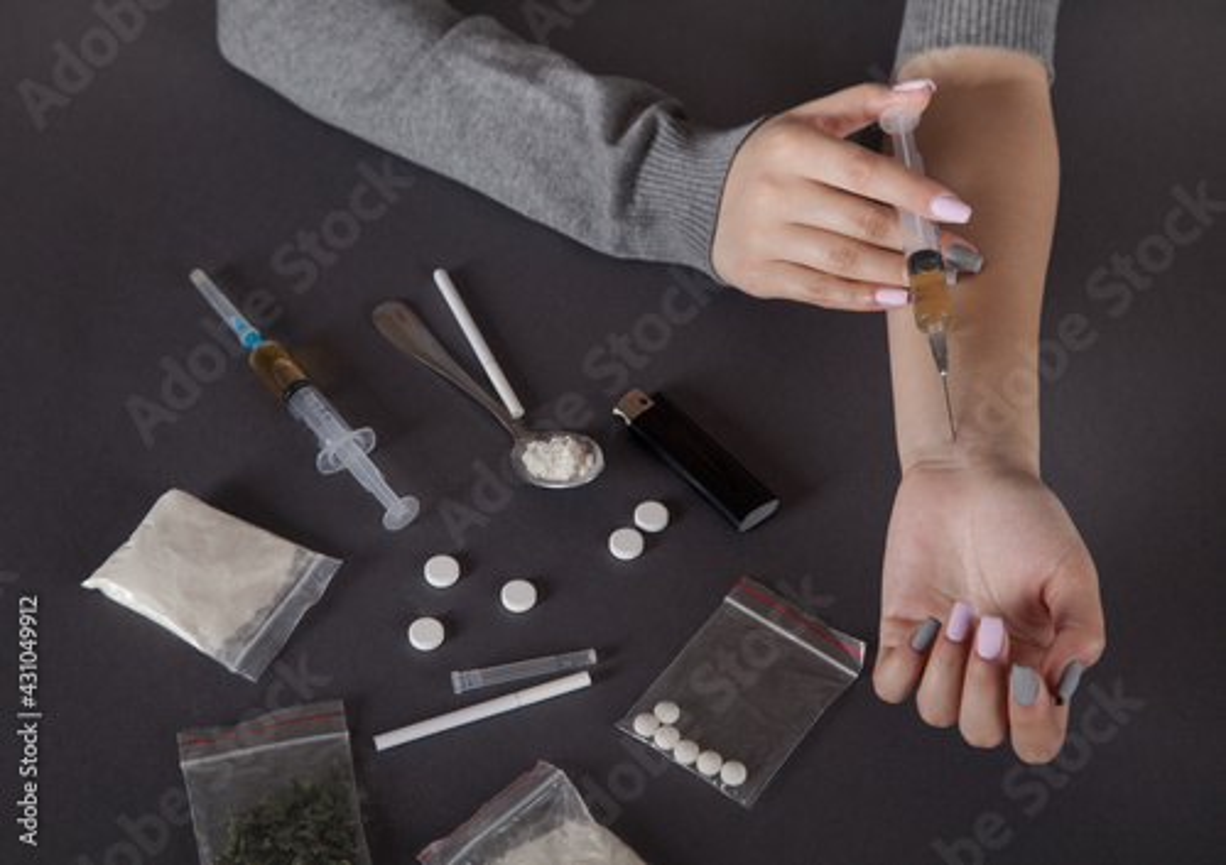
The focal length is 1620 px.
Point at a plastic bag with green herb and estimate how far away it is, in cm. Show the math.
Location: (275, 790)
Endpoints: (185, 775), (356, 802)
Size in pixels = √((356 − 185)² + (802 − 775)²) = 173 px
Actual size ≈ 6.7 cm
Distance = focal length × actual size / size in pixels = 1620 × 6.7 / 173 = 62.7 cm
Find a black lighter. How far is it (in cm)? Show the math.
Location: (697, 459)
Endpoints: (626, 395), (763, 518)
Size in pixels = √((763 − 626)² + (518 − 395)²) = 184 px
Actual size ≈ 7.9 cm
Distance = focal length × actual size / size in pixels = 1620 × 7.9 / 184 = 69.6 cm
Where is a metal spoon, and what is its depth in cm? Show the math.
Location: (454, 373)
Endpoints: (376, 309), (589, 481)
Size in pixels = √((589 − 376)² + (481 − 309)²) = 274 px
Actual size ≈ 12.4 cm
Distance = focal length × actual size / size in pixels = 1620 × 12.4 / 274 = 73.3 cm
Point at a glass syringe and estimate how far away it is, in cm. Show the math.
Location: (923, 253)
Endpoints: (898, 106), (955, 437)
Size in pixels = √((955 − 898)² + (437 − 106)²) = 336 px
Actual size ≈ 13.5 cm
Distance = focal length × actual size / size in pixels = 1620 × 13.5 / 336 = 65.1 cm
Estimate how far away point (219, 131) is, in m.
0.808
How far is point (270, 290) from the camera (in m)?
0.755
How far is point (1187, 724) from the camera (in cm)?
64.3
